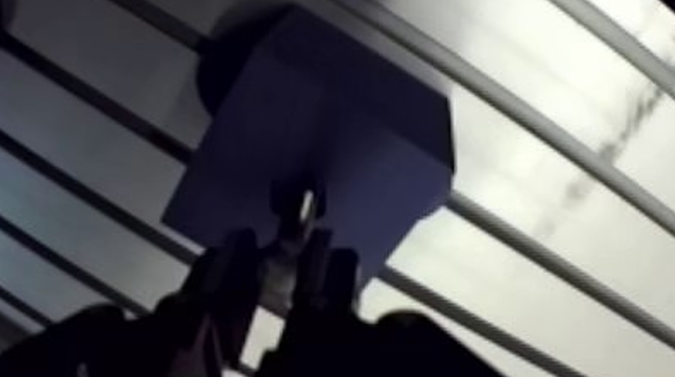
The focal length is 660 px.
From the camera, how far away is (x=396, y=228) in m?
0.217

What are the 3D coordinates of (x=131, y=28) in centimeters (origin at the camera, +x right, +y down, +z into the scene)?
(-9.1, -6.9, 27.0)

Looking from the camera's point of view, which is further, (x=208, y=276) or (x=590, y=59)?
(x=590, y=59)

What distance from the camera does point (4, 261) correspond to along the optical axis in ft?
1.118

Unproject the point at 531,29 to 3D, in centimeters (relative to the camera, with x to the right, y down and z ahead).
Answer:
(7.7, -6.4, 24.9)

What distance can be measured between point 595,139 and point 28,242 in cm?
29.5

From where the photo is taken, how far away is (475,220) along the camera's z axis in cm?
29.6

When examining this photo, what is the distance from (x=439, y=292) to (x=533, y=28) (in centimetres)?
13.2

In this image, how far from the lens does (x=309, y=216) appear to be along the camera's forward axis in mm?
202

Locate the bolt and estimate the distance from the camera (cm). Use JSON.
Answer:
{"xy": [293, 211], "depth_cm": 20.1}

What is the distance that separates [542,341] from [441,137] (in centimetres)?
15.0

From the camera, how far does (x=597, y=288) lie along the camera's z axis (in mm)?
306

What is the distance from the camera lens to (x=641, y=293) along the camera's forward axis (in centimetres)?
29.7

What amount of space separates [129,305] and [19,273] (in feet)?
0.228

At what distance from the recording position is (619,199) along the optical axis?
277 mm

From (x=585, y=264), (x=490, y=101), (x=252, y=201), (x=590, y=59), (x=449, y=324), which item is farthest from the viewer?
(x=449, y=324)

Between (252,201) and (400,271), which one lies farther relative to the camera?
(400,271)

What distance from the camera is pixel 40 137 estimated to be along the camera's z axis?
0.987 feet
